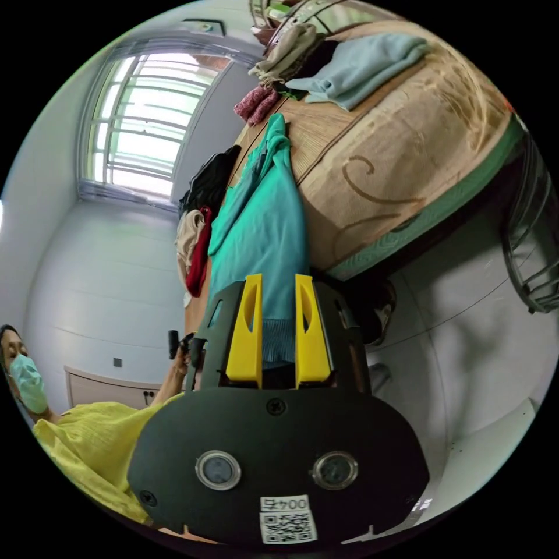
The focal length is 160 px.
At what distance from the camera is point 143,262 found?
8.276ft

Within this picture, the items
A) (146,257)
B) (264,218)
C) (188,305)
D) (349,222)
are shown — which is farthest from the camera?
(146,257)

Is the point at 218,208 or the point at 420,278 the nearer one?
the point at 420,278

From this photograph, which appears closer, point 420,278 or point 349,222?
point 349,222

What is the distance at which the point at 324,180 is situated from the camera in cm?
32.5

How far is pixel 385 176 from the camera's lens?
0.702 feet

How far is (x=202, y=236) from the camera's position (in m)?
1.169

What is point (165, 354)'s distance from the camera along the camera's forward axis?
2160 millimetres

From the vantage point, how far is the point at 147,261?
8.484ft

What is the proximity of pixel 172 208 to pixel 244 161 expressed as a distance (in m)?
3.265

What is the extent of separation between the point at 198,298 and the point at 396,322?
1.517m

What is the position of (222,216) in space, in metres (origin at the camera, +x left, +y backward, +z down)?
(0.340, -0.904, -0.398)

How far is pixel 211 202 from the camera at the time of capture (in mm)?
1195

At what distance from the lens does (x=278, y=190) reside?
1.435ft

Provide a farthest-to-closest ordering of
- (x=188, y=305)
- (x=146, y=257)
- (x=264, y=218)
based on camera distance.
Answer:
1. (x=146, y=257)
2. (x=188, y=305)
3. (x=264, y=218)

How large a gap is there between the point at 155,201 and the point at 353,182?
4.294 m

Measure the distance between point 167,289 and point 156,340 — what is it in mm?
997

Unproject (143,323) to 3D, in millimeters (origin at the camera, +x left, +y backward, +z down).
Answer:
(2302, -2129, 699)

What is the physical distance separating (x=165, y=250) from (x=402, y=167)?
151.04 inches

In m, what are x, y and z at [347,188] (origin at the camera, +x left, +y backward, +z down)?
(-0.142, -0.281, -0.193)

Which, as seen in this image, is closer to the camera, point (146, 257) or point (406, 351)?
point (406, 351)

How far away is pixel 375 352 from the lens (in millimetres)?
811

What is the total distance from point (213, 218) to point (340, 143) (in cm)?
114.4
